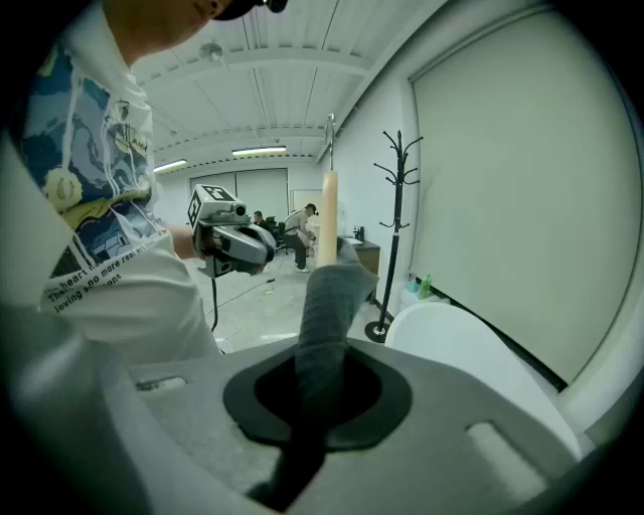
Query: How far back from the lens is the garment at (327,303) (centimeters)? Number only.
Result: 8
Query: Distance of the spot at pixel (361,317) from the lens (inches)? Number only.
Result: 64
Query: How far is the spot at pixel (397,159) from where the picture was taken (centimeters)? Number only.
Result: 91
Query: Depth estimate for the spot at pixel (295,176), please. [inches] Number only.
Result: 171
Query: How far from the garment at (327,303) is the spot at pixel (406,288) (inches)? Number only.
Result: 60
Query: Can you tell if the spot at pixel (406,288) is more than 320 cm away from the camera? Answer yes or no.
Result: No
